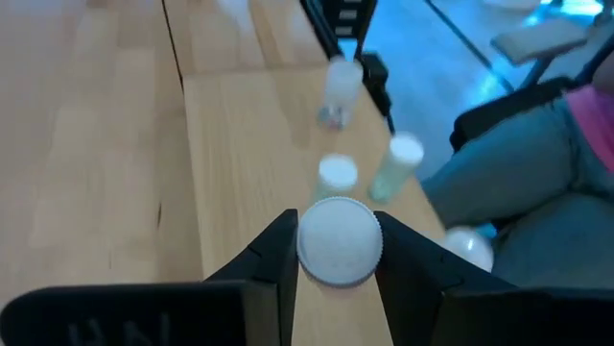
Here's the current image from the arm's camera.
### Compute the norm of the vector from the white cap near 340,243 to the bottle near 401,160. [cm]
Best guess: 14.6 centimeters.

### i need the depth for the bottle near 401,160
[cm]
I'd estimate 22.3 centimeters.

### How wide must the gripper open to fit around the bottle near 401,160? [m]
My estimate is 0.024 meters.

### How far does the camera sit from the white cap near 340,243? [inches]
Looks like 3.7 inches.

